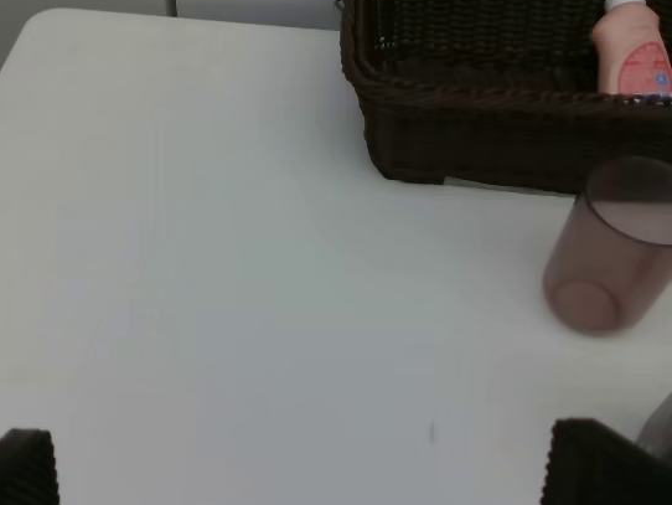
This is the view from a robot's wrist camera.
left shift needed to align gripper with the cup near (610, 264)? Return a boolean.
False
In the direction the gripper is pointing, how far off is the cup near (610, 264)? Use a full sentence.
Ignoring sideways offset, the cup near (610, 264) is ahead of the fingertips along the gripper's pointing direction by 280 millimetres.
